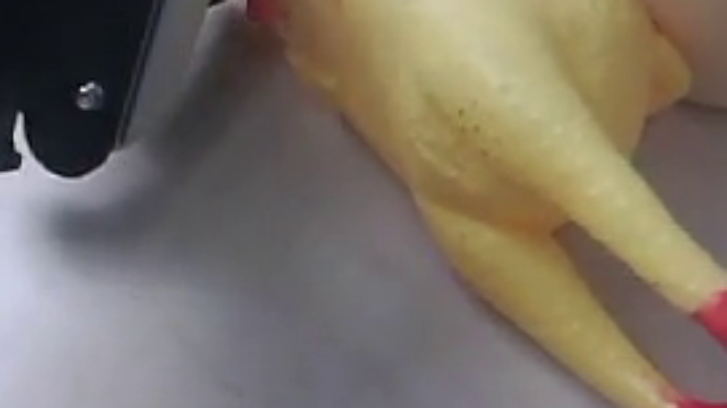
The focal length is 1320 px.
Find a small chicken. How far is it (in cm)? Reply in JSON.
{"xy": [505, 73], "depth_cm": 33.7}
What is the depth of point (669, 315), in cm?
39.1
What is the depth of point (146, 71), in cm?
33.6
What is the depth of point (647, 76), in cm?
37.3
